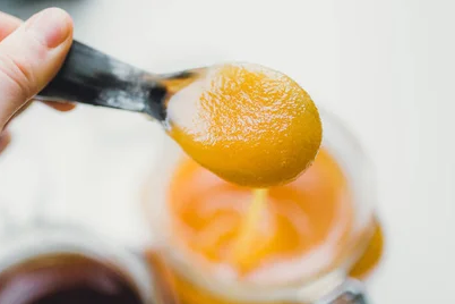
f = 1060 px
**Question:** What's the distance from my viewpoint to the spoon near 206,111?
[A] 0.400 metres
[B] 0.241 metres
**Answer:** [A] 0.400 metres

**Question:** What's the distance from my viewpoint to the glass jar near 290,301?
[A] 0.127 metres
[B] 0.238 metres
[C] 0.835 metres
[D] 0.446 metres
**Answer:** [D] 0.446 metres

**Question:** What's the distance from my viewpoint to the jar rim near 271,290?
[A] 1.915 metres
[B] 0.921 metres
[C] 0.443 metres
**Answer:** [C] 0.443 metres

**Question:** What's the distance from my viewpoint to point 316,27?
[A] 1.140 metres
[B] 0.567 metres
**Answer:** [B] 0.567 metres

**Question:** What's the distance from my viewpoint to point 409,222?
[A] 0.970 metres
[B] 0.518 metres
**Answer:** [B] 0.518 metres

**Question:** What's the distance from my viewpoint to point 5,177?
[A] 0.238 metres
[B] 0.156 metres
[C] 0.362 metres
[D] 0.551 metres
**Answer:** [D] 0.551 metres

